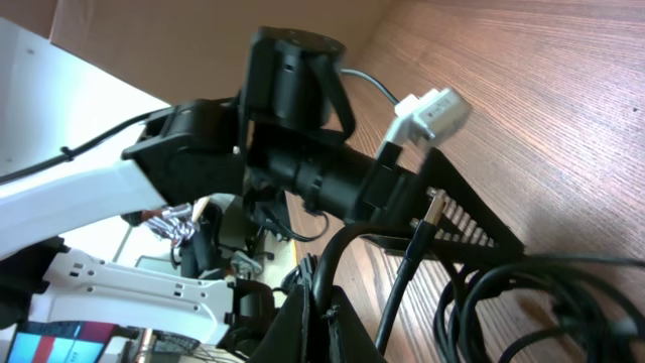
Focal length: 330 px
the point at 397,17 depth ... 691 mm.
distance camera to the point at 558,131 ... 319 mm.
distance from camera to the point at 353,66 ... 783 mm.
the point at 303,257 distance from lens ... 634 mm.
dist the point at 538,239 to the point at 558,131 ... 111 mm.
